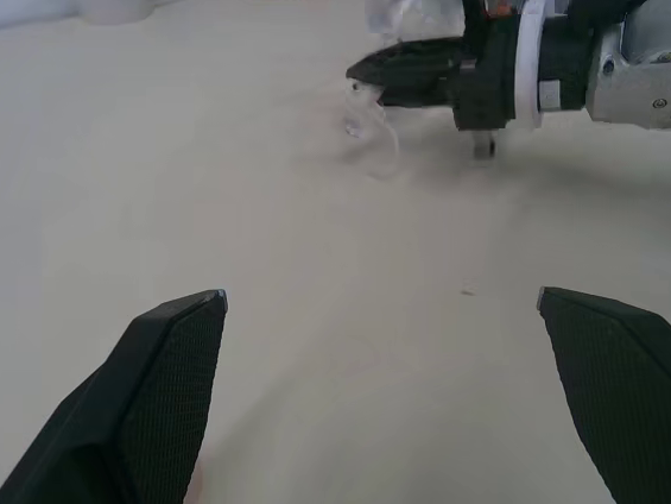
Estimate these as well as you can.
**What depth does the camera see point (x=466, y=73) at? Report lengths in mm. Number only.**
243

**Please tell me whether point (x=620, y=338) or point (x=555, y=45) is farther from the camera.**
point (x=555, y=45)

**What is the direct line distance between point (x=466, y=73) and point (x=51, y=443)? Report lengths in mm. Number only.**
241

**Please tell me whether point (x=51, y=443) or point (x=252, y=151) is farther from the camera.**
point (x=252, y=151)

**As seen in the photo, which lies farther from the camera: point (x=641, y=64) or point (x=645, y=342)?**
point (x=641, y=64)

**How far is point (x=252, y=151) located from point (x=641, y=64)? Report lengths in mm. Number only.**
236

